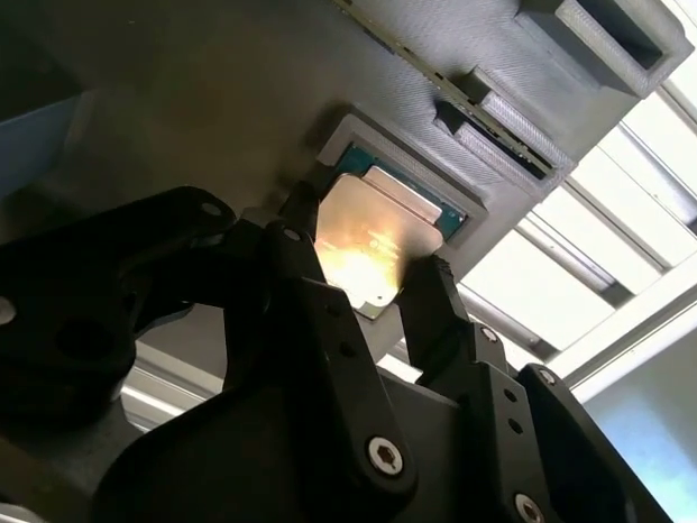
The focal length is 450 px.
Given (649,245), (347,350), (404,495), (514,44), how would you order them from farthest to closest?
(649,245) → (514,44) → (347,350) → (404,495)

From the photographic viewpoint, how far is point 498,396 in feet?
0.291

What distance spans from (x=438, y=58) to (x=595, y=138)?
0.058m

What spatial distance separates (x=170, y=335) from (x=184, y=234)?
108 mm

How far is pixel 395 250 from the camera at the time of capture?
0.150 metres

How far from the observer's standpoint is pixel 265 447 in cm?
6.5

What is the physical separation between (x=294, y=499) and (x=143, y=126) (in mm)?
126

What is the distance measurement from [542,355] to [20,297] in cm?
20.2

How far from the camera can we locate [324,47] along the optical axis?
12.9 cm

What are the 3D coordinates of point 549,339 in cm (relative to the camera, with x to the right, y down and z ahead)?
(9.1, 3.5, 19.9)

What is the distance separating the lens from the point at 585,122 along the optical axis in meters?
0.139

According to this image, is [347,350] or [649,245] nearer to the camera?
[347,350]

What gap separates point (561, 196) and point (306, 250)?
0.107 m

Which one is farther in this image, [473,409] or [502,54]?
[502,54]

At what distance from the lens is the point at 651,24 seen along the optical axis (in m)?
0.106

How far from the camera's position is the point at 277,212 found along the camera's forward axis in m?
0.157

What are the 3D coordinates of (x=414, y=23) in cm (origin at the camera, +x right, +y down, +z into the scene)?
(1.9, -6.8, 12.6)

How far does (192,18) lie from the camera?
126 millimetres

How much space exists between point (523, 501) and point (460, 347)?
4.9cm

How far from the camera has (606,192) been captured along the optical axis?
16.3cm

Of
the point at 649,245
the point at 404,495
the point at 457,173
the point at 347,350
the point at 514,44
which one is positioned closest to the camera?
the point at 404,495

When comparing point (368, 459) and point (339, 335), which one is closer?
point (368, 459)

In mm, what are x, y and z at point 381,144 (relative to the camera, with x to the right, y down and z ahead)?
(10, -36, 136)
